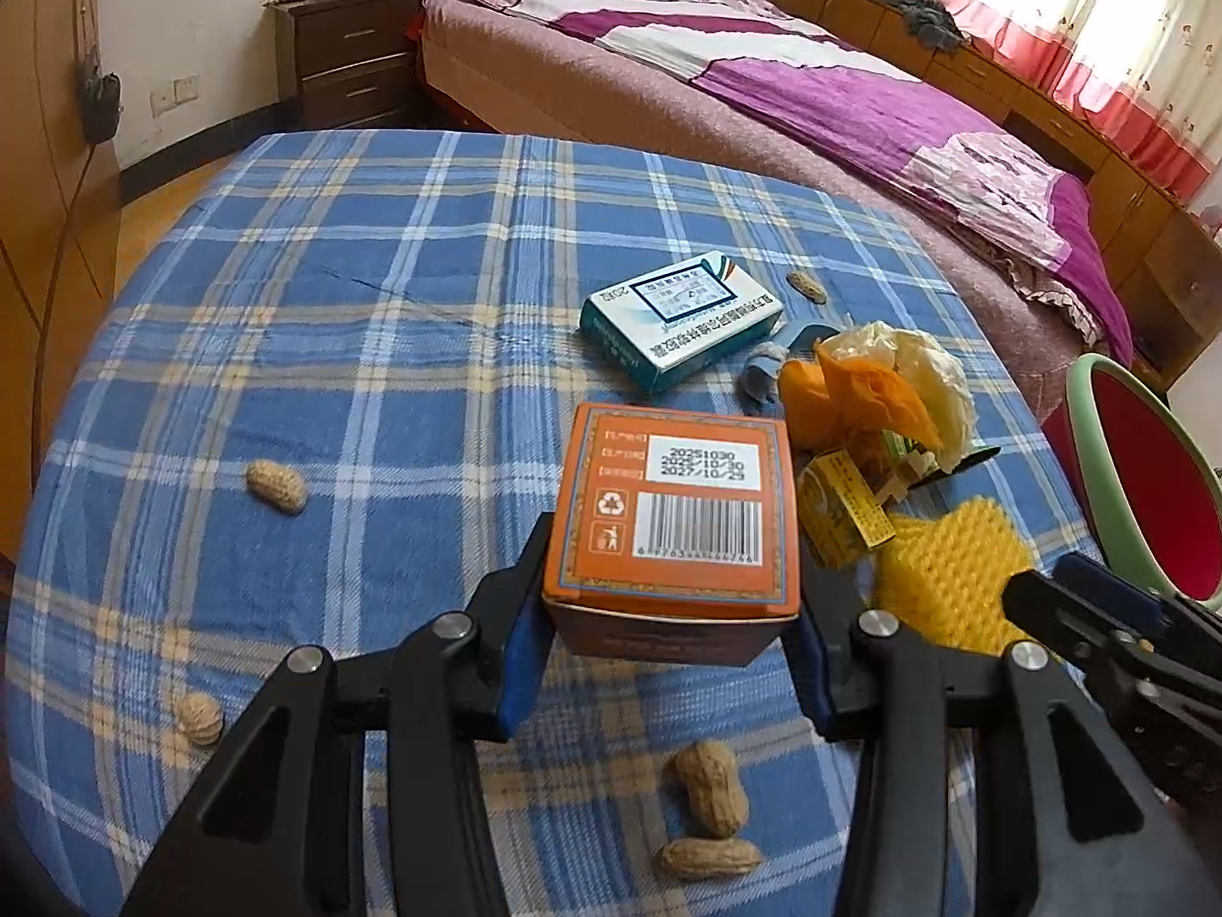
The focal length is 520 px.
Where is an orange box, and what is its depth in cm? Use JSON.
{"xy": [676, 556], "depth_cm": 8.6}
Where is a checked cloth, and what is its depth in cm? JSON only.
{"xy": [360, 311], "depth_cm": 20.5}
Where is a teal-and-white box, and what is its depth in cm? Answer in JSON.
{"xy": [676, 319], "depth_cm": 22.7}
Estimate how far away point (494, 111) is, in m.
1.12
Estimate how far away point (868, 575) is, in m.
0.19
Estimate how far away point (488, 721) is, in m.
0.06
